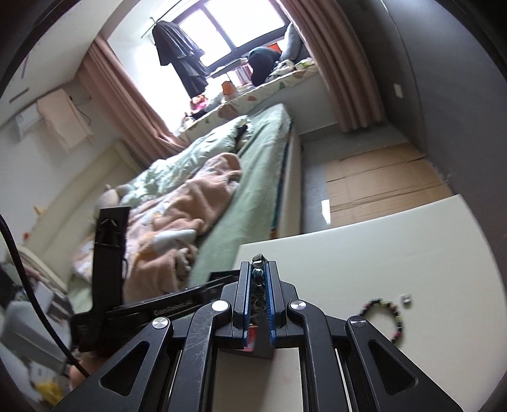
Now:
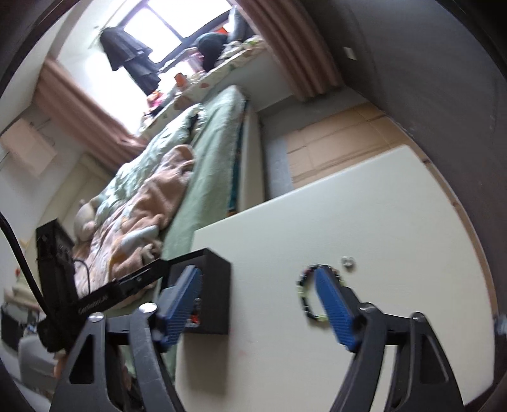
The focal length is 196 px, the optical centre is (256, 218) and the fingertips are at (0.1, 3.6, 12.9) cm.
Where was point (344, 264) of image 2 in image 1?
[403, 301]
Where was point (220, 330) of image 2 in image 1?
[266, 354]
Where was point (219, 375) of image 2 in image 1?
[255, 400]
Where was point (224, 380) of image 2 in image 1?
[261, 404]
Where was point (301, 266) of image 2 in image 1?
[361, 299]
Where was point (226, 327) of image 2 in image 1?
[271, 353]
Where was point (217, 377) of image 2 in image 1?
[251, 402]
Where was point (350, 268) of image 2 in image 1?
[408, 305]
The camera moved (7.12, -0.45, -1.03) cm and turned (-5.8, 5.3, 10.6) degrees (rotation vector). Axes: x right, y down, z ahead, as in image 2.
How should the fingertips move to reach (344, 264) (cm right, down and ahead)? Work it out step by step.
Same point in image 1: (403, 301)
Lens distortion: too large to triangulate
Estimated depth ~ 20.4 cm
Right of the camera ~ 10.1 cm
Down from the camera ~ 5.3 cm
Offset = (right, down, depth) - fingertips = (10.1, 5.3, 20.4) - (0.1, 3.6, 12.9) = (10.0, 1.7, 7.5) cm
Between the fingers? no
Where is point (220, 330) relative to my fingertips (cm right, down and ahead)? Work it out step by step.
Same point in image 1: (266, 354)
Lens distortion: too large to triangulate
Estimated depth ~ 22.2 cm
Right of the camera ~ -4.7 cm
Down from the camera ~ 14.6 cm
Offset = (right, down, depth) - fingertips = (-4.7, 14.6, 22.2) - (0.1, 3.6, 12.9) = (-4.8, 11.0, 9.3) cm
Between the fingers? no
